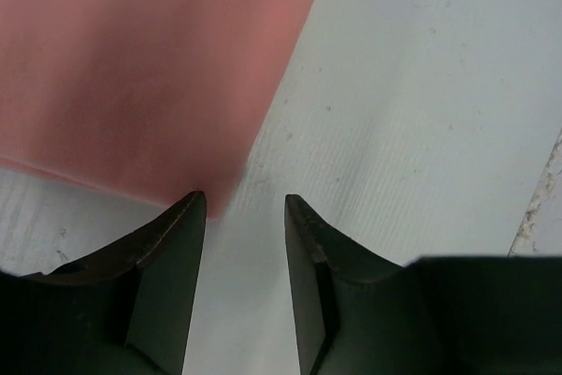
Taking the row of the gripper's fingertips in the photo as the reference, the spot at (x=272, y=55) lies above it.
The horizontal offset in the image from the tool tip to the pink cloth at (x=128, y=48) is 0.046 m left.
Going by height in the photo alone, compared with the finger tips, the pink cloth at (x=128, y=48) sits higher.
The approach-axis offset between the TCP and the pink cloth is 0.042 m.
